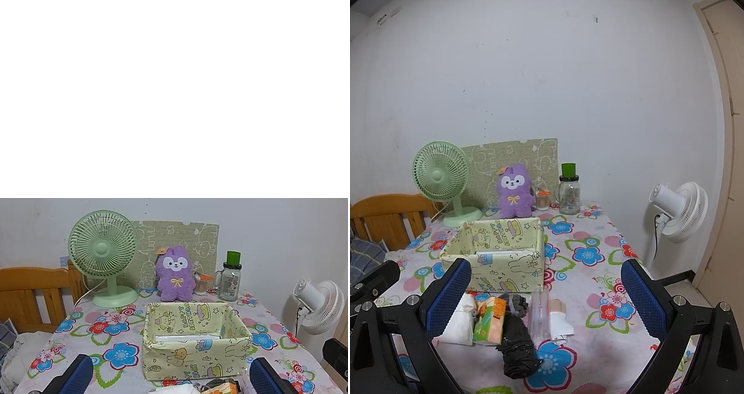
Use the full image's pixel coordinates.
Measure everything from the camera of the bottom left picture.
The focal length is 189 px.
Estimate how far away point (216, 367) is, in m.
0.332
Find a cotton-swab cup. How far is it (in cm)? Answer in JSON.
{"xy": [200, 285], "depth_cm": 73.7}
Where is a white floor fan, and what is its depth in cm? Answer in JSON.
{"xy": [318, 306], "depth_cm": 69.9}
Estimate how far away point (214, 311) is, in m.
0.449
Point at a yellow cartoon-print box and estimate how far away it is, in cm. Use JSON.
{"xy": [196, 351], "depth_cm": 30.8}
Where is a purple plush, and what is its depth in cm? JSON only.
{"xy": [174, 278], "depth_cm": 67.2}
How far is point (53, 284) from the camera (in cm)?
72.4
